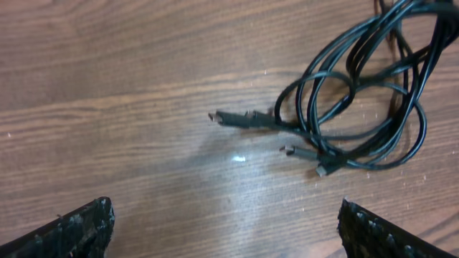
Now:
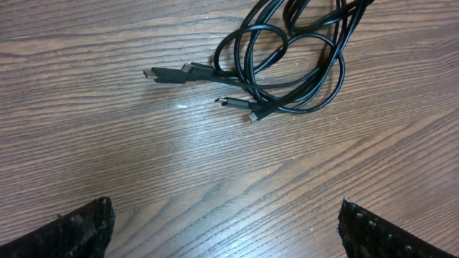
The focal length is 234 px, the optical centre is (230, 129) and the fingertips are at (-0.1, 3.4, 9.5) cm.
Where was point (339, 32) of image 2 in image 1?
[410, 82]
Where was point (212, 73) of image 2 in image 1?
[274, 123]
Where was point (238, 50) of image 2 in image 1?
[300, 100]
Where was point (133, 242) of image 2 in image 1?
out of view
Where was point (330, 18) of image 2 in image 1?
[397, 67]
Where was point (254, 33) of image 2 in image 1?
[317, 81]
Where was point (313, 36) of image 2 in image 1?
[380, 85]
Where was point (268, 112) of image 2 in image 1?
[338, 166]
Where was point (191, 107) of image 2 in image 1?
[250, 160]
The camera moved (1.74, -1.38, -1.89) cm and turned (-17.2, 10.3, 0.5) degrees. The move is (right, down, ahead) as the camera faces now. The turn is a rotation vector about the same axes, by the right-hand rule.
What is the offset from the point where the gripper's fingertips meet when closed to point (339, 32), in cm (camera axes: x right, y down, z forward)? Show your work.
Match in image 1: (410, 82)
Lens distortion: small
Corrected for the turn = (410, 82) rotated by (17.2, -10.3, -0.5) degrees = (364, 11)
Parallax in x = 364 - 339 = 25 px
Pixels from centre = 364 - 230 = 134 px
Depth = (focal length × move right - pixels from centre × move ahead) / parallax = (234 × 1.74 - 134 × (-1.89)) / 25 = (407.16 - (-253.26)) / 25 = 660.42 / 25 = 26.4 cm
Right of the camera ≈ 12.5 cm
Down from the camera ≈ -11.1 cm
From the fingertips = (right, down, depth) - fingertips = (12.5, -11.1, 26.4) - (-0.1, 3.4, 9.5) = (12.6, -14.5, 16.9) cm
Between the fingers? no
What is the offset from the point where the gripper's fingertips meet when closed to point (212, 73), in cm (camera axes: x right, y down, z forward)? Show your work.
Match in image 1: (274, 123)
Lens distortion: small
Corrected for the turn = (274, 123) rotated by (17.2, -10.3, -0.5) degrees = (232, 50)
Parallax in y = 50 - 73 = -23 px
Pixels from centre = 50 - 129 = -79 px
Depth = (focal length × move down - pixels from centre × move ahead) / parallax = (234 × (-1.38) - (-79) × (-1.89)) / (-23) = (-322.92 - 149.31) / (-23) = -472.23 / (-23) = 20.5 cm
Right of the camera = (x - centre x) × depth / focal length = (212 - 230) × 20.5 / 234 = -1.6 cm
Down from the camera = (y - centre y) × depth / focal length = (73 - 129) × 20.5 / 234 = -4.9 cm
From the fingertips = (right, down, depth) - fingertips = (-1.6, -4.9, 20.5) - (-0.1, 3.4, 9.5) = (-1.5, -8.3, 11.0) cm
Between the fingers? no
